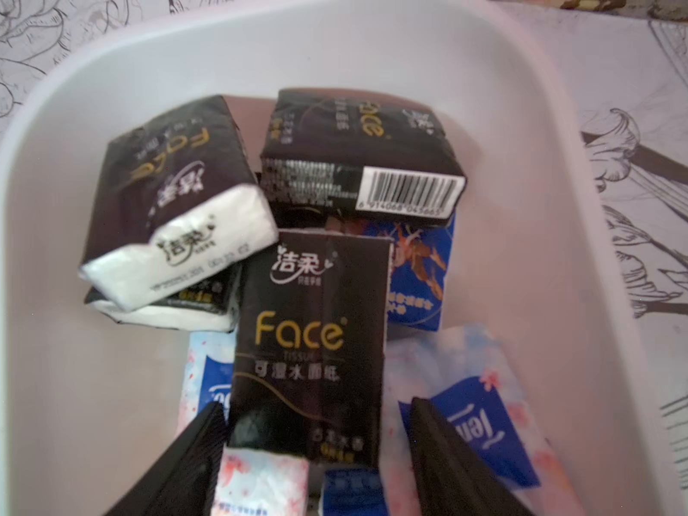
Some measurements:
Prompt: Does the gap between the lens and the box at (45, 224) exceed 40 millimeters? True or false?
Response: True

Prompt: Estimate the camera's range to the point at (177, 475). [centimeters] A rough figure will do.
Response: 6

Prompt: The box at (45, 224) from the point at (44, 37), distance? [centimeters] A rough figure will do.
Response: 15

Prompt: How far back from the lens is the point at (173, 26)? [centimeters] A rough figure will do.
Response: 8

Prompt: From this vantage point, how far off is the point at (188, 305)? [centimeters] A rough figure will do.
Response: 9

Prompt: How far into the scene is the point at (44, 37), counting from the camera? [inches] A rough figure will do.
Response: 6

